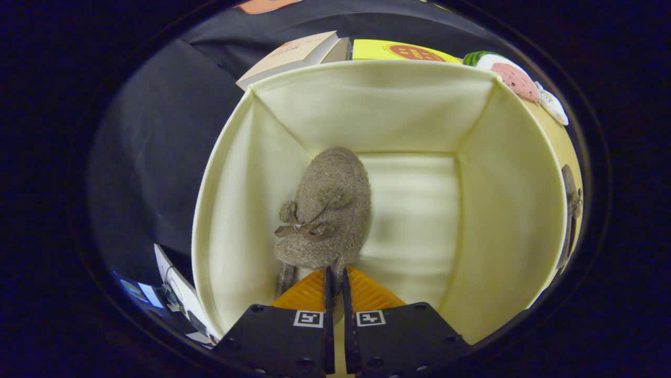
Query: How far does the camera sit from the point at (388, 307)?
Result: Roughly 7.1 centimetres.
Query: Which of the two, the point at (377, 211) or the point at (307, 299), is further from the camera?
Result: The point at (377, 211).
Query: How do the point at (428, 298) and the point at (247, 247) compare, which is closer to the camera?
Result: The point at (247, 247).
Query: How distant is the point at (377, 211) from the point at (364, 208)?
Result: Roughly 4.1 centimetres.
